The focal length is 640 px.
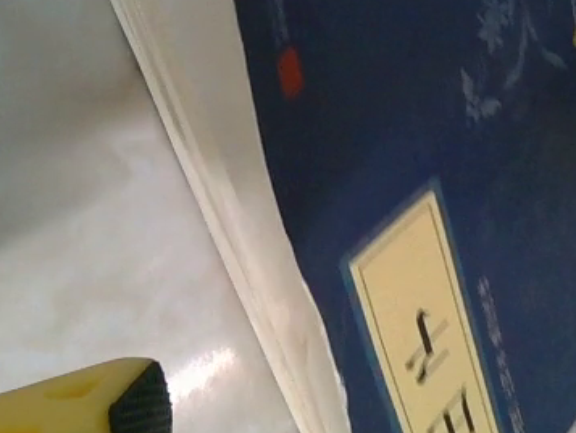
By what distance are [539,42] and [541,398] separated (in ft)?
0.336

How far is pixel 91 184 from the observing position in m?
0.126

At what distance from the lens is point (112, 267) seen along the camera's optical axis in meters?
0.132

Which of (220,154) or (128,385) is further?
(220,154)

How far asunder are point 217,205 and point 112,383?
5.8 centimetres

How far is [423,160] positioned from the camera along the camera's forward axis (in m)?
0.139

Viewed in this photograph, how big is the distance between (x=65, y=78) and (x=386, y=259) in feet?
0.239

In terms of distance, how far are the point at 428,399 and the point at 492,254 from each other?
0.039 meters

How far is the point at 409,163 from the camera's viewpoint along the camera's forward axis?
0.137 m

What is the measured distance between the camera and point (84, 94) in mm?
122

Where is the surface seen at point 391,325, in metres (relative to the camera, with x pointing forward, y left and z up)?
(0.141, -0.023, -0.024)

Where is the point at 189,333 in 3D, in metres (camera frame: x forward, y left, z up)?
(0.143, 0.021, -0.025)

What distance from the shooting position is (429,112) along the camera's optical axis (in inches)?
5.44

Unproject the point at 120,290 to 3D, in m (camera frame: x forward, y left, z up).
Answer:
(0.134, 0.033, -0.014)

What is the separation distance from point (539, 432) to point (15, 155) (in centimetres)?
15.7

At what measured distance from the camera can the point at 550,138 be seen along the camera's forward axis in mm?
169

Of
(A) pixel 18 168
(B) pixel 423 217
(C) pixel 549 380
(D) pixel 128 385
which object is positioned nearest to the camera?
(D) pixel 128 385

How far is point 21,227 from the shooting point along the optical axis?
0.122 m

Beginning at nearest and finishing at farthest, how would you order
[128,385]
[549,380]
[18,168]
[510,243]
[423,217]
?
[128,385]
[18,168]
[423,217]
[510,243]
[549,380]

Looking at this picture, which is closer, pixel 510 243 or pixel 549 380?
pixel 510 243

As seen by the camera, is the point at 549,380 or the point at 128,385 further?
the point at 549,380

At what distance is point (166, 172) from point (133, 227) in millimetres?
13

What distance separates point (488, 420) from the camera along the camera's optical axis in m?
0.167
